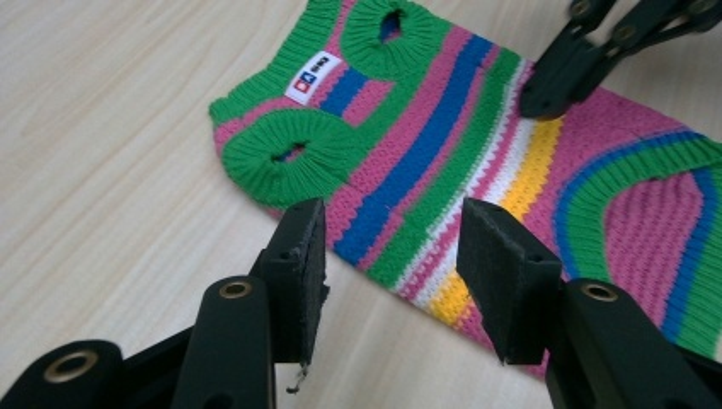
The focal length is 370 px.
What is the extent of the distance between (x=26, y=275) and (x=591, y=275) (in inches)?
10.27

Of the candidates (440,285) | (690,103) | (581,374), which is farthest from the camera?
(690,103)

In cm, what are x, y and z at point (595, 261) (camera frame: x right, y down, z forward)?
(10.9, 2.6, 17.2)

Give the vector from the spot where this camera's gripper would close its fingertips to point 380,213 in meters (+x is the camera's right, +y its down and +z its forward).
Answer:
(0.000, -0.003, 0.065)

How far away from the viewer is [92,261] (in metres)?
0.173

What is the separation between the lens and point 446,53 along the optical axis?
0.722 feet

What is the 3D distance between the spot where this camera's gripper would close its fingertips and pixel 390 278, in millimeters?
61

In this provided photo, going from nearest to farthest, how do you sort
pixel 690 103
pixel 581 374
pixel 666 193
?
pixel 581 374
pixel 666 193
pixel 690 103

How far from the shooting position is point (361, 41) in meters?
0.223

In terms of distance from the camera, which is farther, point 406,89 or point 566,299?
point 406,89

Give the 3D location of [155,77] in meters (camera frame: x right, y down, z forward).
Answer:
(-0.123, -0.076, 0.220)

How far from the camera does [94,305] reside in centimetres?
16.5

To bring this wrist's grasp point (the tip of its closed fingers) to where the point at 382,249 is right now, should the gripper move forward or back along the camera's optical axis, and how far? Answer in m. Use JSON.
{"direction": "forward", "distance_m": 0.059}

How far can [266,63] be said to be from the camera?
226 mm

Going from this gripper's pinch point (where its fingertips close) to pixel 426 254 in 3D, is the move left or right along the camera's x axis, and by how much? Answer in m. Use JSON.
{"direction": "right", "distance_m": 0.021}

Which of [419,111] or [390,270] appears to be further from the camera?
[419,111]

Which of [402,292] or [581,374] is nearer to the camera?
[581,374]

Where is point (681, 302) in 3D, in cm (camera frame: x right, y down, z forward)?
(14.6, 4.5, 16.7)

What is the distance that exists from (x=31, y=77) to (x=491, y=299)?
27.9cm

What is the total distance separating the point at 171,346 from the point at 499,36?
10.01 inches

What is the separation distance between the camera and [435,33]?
0.739 ft

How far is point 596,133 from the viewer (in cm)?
19.9

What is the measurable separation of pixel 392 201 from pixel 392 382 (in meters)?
0.080

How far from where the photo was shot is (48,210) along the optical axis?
0.183m

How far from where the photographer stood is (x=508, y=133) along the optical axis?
0.199 metres

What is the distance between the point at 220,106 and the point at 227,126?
16 mm

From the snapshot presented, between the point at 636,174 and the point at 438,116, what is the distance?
0.106 metres
